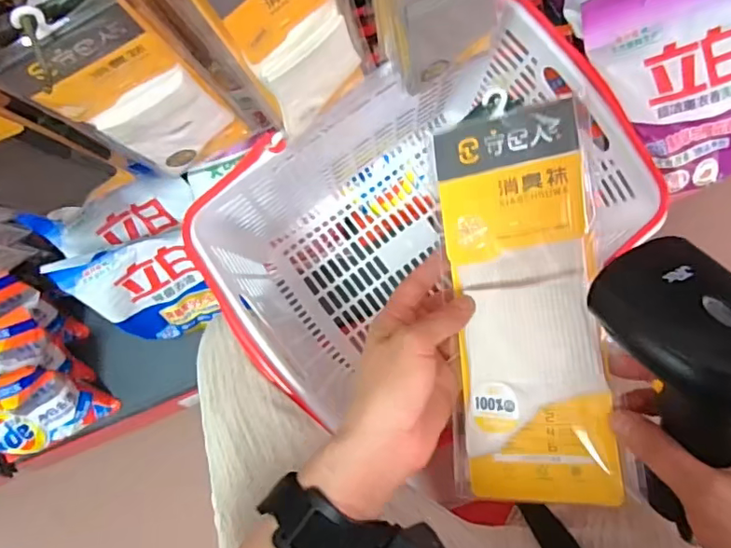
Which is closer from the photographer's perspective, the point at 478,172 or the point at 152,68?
the point at 478,172

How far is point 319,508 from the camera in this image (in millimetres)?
282

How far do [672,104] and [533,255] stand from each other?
510 mm

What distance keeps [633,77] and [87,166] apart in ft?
2.089

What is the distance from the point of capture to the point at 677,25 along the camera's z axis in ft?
2.207

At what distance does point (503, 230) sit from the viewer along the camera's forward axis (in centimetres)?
34.3

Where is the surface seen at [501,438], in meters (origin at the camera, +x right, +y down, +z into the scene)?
(0.082, 0.099, 0.323)

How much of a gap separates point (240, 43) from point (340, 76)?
4.97 inches

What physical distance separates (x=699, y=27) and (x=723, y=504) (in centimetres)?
64.5

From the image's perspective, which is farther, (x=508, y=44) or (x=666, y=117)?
(x=666, y=117)

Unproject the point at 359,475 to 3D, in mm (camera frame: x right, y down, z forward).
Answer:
(-3, 106, 284)

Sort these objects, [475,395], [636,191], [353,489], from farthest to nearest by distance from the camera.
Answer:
[636,191], [475,395], [353,489]

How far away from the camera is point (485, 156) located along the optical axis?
0.351m

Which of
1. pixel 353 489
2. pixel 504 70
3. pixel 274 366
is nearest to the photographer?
pixel 353 489

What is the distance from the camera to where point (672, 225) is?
123.2cm

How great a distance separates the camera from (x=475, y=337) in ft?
1.112

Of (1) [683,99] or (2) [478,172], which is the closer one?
(2) [478,172]

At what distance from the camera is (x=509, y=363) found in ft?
1.070

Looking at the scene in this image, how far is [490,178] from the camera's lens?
34.5 centimetres

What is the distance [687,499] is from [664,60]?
613 millimetres

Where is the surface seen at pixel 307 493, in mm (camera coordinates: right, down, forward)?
(-30, 116, 286)

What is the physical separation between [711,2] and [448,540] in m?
0.695

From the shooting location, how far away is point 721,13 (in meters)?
0.671
